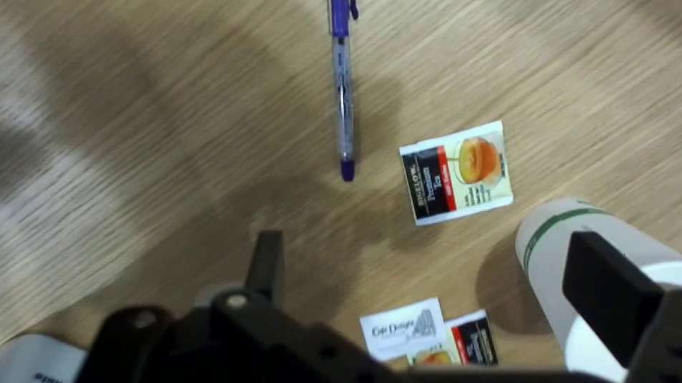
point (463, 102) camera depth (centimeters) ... 31.4
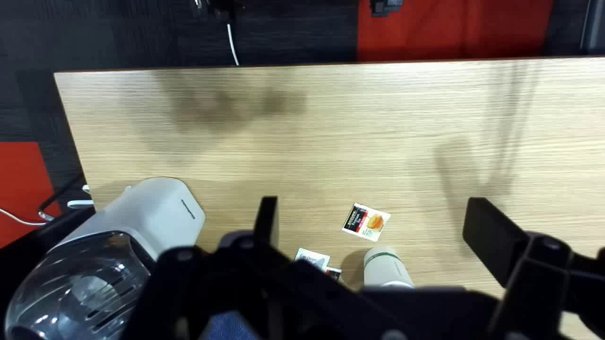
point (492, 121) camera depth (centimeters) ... 51.1
